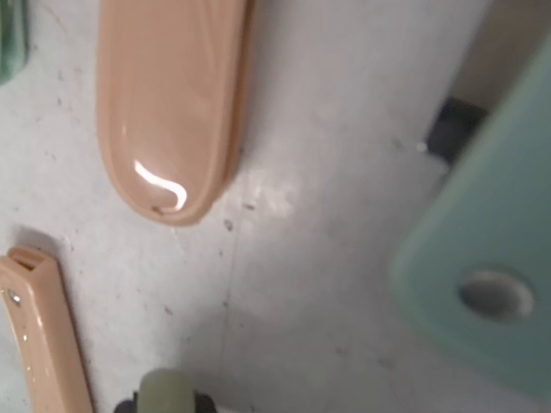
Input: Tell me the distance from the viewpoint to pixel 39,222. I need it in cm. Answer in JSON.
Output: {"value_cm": 9.9}
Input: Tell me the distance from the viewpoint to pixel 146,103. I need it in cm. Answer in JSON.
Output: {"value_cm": 5.8}
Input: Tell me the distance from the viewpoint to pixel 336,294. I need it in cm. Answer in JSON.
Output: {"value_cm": 7.5}
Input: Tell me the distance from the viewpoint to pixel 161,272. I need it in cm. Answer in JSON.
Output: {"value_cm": 8.9}
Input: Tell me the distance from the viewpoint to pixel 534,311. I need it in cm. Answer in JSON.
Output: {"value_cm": 5.5}
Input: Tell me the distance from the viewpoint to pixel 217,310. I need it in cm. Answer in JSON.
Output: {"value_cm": 8.8}
